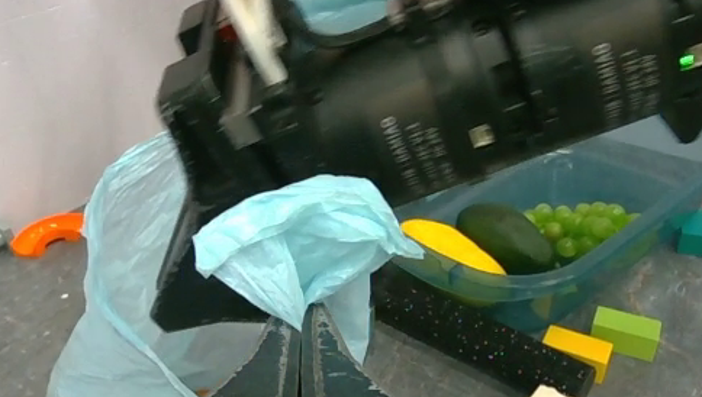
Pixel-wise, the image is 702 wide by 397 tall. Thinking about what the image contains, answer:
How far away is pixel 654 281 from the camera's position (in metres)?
0.606

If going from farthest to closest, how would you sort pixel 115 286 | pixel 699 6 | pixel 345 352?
pixel 115 286, pixel 699 6, pixel 345 352

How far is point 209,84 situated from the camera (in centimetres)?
15.9

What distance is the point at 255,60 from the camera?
6.51 inches

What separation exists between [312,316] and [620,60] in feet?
0.334

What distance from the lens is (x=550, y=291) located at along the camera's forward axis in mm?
482

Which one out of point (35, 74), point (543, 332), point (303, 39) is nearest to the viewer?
point (303, 39)

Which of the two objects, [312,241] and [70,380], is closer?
[312,241]

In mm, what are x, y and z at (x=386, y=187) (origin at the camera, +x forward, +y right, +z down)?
(181, 10, -3)

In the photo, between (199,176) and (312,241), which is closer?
(312,241)

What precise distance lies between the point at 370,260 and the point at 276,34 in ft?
0.222

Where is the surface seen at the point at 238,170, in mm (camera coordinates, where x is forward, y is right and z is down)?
(174, -32, -8)

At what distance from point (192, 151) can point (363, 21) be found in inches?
2.49

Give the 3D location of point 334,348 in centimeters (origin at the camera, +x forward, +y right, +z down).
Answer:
(10.9, -0.3, 2.6)

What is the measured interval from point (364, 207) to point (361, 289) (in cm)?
2.4

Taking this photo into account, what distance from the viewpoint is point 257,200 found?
0.132 m

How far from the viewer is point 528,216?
0.641 m

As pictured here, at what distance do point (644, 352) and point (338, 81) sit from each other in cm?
45.1

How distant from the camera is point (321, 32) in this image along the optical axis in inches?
7.25

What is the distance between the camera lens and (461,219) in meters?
0.616

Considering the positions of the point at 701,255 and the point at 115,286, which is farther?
the point at 701,255

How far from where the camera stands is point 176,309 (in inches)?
8.64
